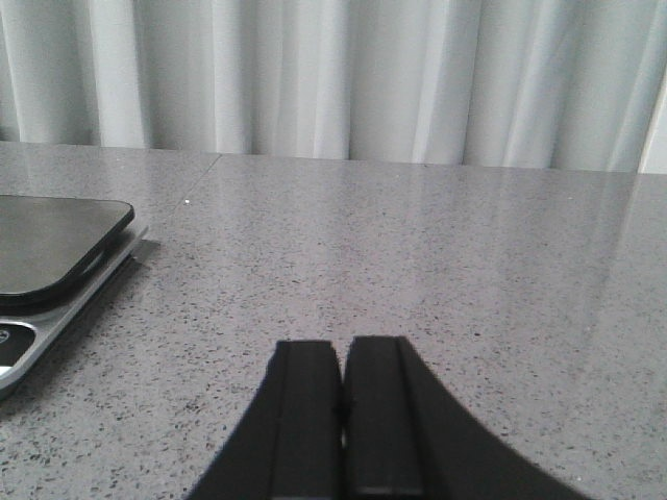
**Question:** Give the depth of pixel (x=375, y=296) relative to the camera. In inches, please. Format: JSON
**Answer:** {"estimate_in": 13.8}

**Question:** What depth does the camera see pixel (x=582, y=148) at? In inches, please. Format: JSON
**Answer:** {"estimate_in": 28.4}

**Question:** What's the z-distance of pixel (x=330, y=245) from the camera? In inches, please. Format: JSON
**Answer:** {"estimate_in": 16.8}

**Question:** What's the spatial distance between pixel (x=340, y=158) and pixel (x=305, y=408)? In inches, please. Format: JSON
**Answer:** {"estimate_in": 25.0}

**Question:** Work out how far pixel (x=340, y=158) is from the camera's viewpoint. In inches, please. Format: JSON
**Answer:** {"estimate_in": 27.7}

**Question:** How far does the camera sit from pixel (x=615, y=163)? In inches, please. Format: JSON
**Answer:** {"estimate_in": 28.2}

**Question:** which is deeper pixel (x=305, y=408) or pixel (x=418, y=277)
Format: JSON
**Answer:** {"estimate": "pixel (x=418, y=277)"}

